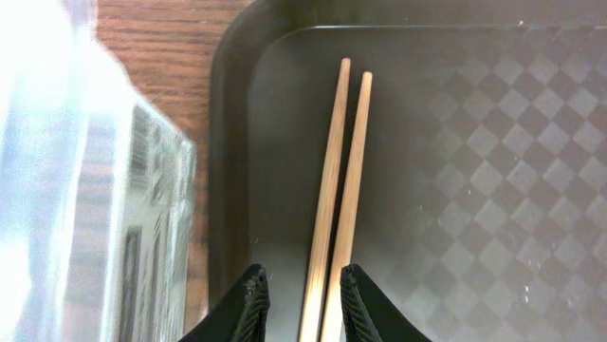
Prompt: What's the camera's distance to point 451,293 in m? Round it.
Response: 0.13

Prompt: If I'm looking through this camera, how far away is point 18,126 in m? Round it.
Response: 0.13

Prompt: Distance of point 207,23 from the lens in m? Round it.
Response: 0.15

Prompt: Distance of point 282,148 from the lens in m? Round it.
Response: 0.14

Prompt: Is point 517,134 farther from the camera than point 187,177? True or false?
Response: True

